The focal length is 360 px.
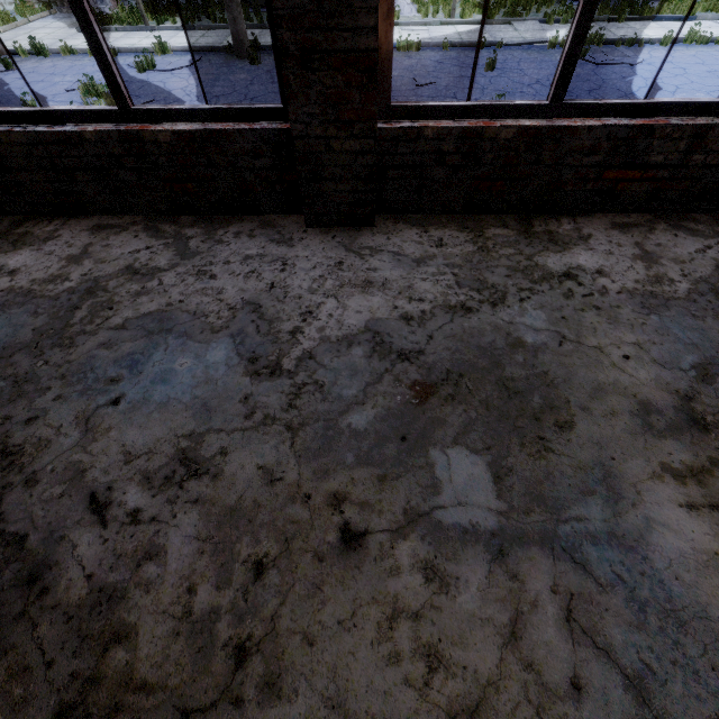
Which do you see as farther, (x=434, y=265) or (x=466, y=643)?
(x=434, y=265)

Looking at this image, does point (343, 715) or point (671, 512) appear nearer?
point (343, 715)

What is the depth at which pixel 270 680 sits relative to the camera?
1313mm

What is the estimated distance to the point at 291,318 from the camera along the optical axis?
2441 mm

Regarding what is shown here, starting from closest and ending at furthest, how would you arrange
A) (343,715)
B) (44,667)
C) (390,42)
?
(343,715)
(44,667)
(390,42)

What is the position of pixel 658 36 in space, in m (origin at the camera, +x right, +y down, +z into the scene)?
(9.62, -10.38, 11.55)

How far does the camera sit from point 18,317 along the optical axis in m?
2.50

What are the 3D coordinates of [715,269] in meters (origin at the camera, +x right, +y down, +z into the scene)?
(2.64, -0.67, 2.67)

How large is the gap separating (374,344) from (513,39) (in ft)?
48.3

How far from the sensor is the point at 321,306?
2.51m

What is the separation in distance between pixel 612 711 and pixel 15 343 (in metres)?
3.57

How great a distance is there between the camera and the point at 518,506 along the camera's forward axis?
5.48 feet

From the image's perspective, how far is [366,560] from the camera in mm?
1546

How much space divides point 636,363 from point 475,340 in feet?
3.09

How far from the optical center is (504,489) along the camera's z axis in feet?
5.64

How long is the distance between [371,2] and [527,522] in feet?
9.31

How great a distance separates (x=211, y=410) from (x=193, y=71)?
12.3 meters

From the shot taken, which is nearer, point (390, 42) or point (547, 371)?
point (547, 371)

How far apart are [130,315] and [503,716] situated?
288 centimetres

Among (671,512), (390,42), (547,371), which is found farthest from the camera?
(390,42)

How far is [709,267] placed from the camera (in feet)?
8.80

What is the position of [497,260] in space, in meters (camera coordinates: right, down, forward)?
(1.07, -0.77, 2.79)

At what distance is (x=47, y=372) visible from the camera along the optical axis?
7.21 feet
